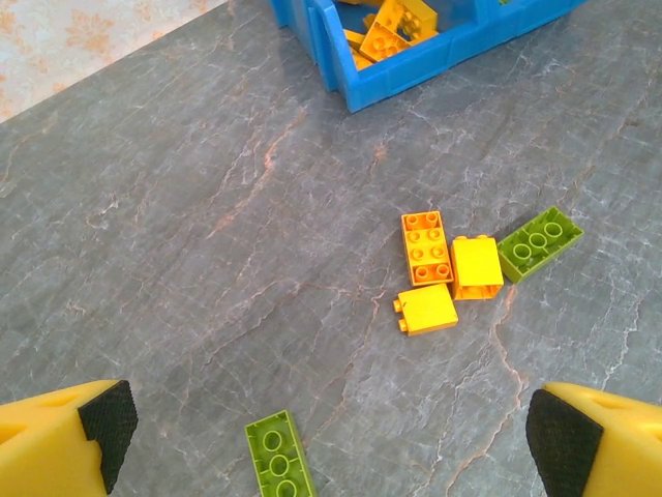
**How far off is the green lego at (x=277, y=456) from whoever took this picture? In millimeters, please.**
It's 272 mm away.

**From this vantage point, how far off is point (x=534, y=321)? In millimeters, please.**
About 311 mm.

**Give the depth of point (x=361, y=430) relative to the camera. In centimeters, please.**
Depth: 29.3 cm.

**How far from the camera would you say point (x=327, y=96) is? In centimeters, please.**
The camera is 44.5 cm from point (x=327, y=96).

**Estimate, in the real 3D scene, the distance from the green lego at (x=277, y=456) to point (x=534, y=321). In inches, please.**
~8.4 in

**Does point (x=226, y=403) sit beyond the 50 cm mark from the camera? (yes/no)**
No

